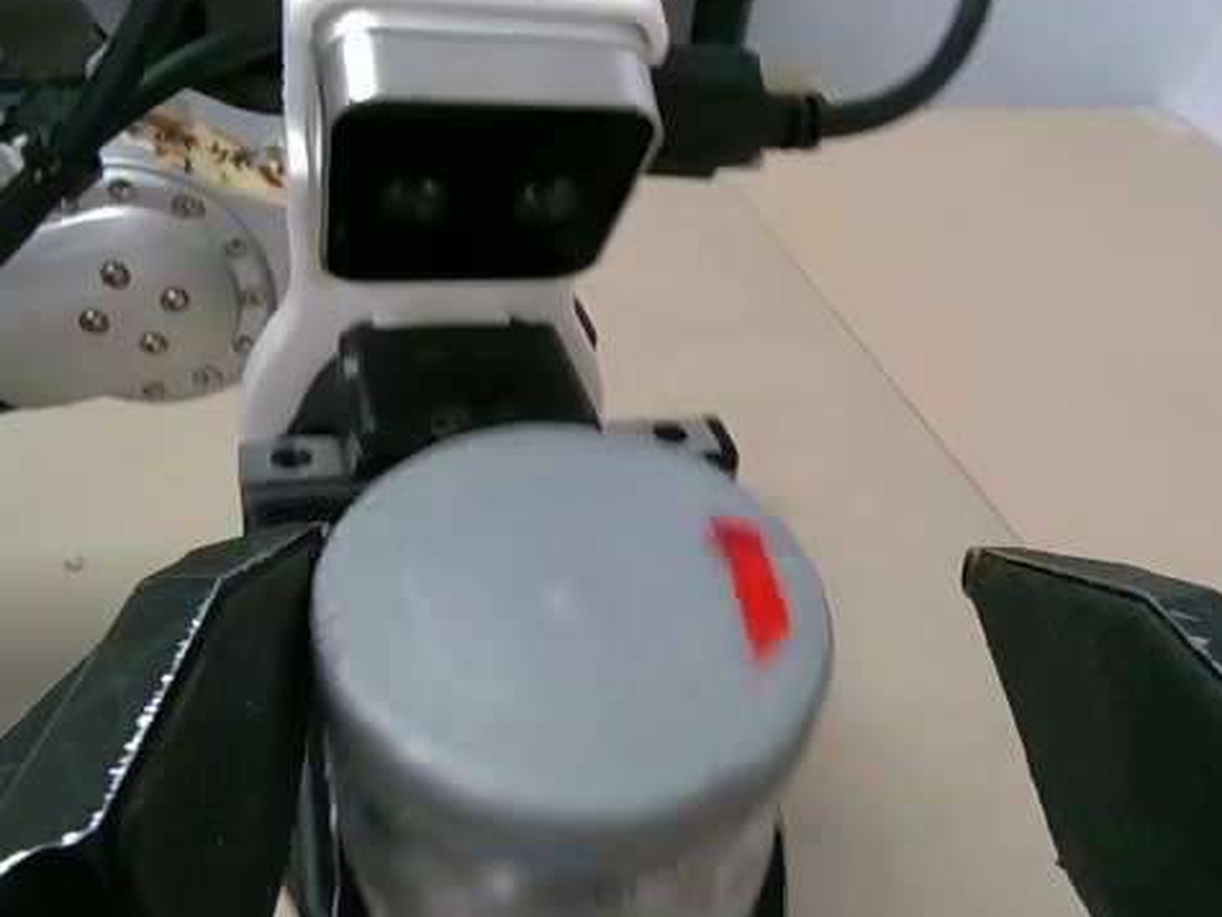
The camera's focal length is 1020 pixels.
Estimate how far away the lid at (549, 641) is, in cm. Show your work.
Physical size ~ 4.6 cm
Edge pixels: (314, 620), (828, 668)
Size in pixels = sqrt((828 - 314)**2 + (668 - 620)**2) = 516 px
Distance = focal length * physical size / size in pixels = 1020 * 4.6 / 516 = 9.1 cm
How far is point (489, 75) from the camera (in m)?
0.119
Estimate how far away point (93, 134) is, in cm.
14.6
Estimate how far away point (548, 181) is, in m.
0.135
